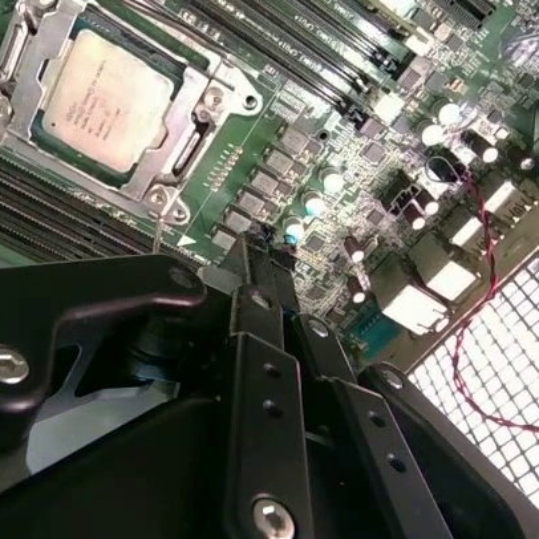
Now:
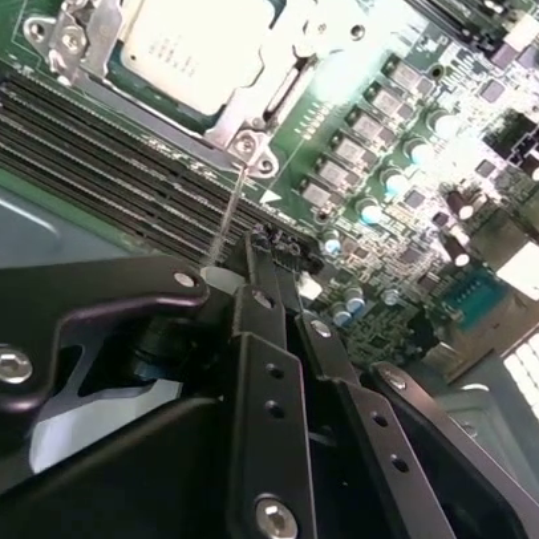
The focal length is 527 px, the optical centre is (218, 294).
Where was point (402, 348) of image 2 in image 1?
hidden
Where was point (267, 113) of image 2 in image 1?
[175, 170]
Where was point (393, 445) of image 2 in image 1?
on the gripper
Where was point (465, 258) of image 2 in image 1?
[361, 296]
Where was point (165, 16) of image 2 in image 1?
[78, 90]
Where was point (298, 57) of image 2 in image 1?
[199, 123]
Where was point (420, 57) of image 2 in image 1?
[308, 123]
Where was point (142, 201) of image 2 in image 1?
[71, 244]
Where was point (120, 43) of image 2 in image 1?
[41, 111]
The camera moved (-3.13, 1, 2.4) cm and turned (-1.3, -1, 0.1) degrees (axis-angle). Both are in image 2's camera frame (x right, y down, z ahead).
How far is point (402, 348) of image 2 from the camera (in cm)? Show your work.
Match in image 1: hidden, so can't triangulate
Estimated depth ≈ 25.2 cm
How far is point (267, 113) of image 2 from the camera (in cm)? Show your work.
Match in image 1: (175, 170)
Lens distortion: small
Corrected for the turn = (175, 170) rotated by (1.3, 1, -0.1) degrees = (184, 158)
Disparity in x = 184 - 267 = -83 px
Pixels from centre = 184 - 218 = -34 px
Depth = (focal length × move right - pixels from centre × move ahead) / disparity = (527 × (-3.13) - (-34) × 2.4) / (-83) = (-1649.51 - (-81.6)) / (-83) = -1567.91 / (-83) = 18.9 cm
